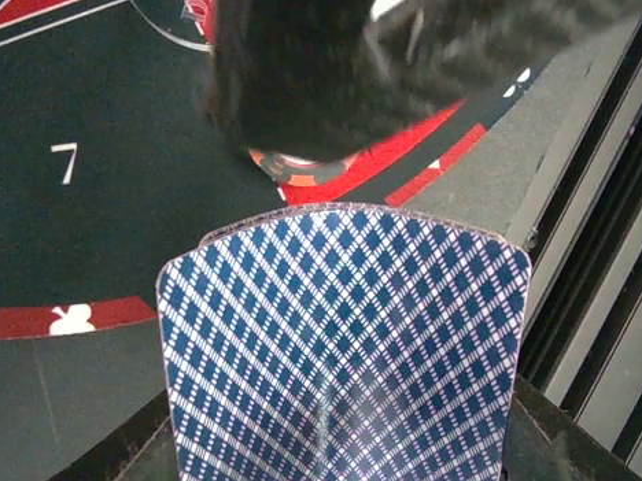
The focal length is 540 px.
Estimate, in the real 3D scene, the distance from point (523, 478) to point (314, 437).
0.030 meters
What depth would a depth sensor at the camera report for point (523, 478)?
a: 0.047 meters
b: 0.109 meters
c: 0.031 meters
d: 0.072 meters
d: 0.072 meters
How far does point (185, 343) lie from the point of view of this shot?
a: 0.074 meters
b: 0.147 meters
a: 0.074 meters
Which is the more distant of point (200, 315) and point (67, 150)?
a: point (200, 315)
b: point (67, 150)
b: point (67, 150)
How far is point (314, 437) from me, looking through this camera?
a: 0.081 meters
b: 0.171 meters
a: 0.081 meters
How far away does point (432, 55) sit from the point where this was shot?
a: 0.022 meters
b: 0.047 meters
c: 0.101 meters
b: 0.047 meters
